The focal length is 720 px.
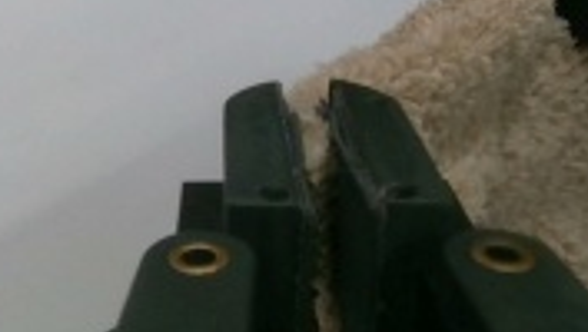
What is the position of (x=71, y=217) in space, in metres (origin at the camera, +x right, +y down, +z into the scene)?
(-0.091, 0.021, 0.289)

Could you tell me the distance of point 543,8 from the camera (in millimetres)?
156

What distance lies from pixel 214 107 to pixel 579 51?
223mm

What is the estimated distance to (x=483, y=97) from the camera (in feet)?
0.489

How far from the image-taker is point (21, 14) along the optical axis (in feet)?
1.243

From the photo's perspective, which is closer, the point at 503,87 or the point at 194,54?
the point at 503,87

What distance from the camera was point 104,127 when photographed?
33.0 centimetres

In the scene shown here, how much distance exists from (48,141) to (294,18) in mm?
179

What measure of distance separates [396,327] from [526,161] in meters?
0.092

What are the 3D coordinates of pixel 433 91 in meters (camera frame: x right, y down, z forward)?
(0.025, -0.014, 0.134)

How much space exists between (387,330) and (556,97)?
0.099m

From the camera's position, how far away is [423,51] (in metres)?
0.143

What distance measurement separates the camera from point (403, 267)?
0.077m

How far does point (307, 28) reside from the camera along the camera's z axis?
1.404ft

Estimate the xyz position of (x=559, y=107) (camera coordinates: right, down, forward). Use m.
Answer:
(0.057, -0.013, 0.159)

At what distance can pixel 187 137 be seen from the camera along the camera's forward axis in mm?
338

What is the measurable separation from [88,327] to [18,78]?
14.6cm

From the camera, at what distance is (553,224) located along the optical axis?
164mm

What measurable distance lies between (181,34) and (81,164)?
11.7 cm
